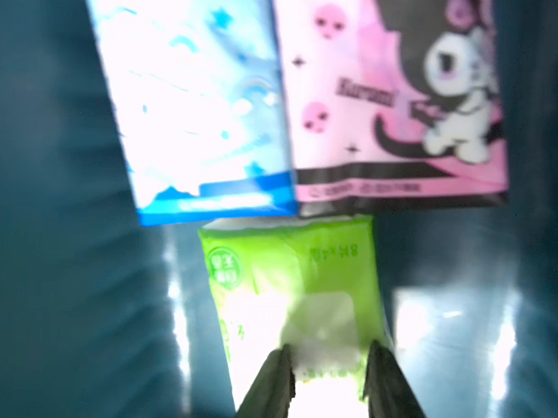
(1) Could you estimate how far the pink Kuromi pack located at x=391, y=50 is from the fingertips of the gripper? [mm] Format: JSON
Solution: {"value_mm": 82}
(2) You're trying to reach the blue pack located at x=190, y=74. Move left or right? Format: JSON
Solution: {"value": "left"}
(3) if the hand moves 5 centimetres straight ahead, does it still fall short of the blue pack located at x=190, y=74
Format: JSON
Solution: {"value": false}
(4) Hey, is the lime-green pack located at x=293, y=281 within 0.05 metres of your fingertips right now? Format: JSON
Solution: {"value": true}
